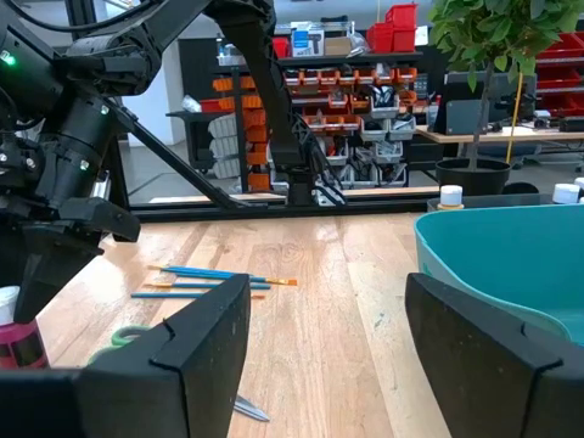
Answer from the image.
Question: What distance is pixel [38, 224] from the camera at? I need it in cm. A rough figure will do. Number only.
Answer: 30

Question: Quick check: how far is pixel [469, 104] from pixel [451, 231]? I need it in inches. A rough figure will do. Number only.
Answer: 82

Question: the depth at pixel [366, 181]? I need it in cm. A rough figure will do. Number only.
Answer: 239

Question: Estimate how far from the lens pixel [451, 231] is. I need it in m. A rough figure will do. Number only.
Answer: 0.36

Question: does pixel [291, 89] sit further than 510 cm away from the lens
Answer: No.

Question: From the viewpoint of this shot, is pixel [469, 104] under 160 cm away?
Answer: No.

